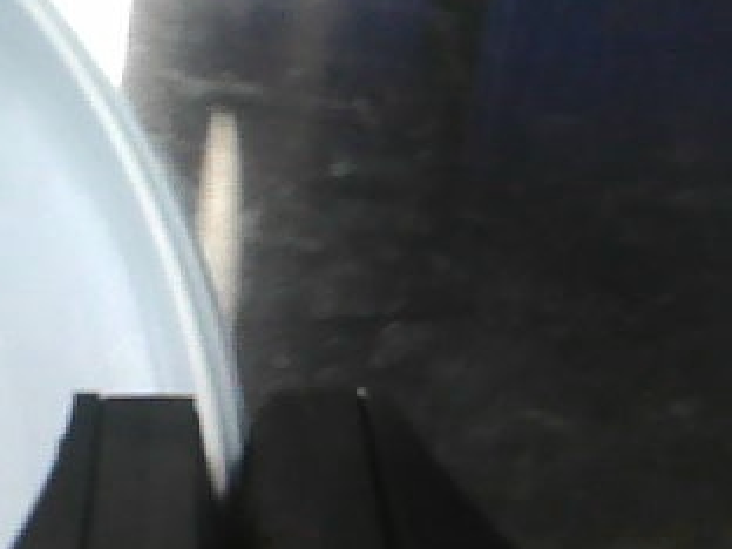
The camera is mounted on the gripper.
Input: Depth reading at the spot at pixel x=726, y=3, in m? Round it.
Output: 0.44
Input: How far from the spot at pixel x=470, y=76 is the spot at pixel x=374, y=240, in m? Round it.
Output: 0.08
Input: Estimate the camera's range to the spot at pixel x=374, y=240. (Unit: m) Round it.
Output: 0.38
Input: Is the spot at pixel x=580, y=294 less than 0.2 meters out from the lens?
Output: No
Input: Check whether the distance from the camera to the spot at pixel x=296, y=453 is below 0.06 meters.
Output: No
